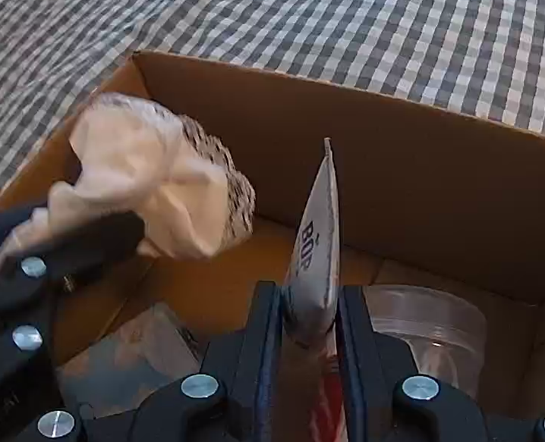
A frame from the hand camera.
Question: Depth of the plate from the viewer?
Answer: plate not found

Question: What distance is the white tube from the camera at?
Answer: ~10.2 centimeters

Question: Please report the distance between the lens and the spot at column 184, row 145.
Answer: ~15.8 centimeters

Question: In terms of depth, which comes first from the camera: the spot at column 36, row 257 or the spot at column 398, row 412?
Answer: the spot at column 398, row 412

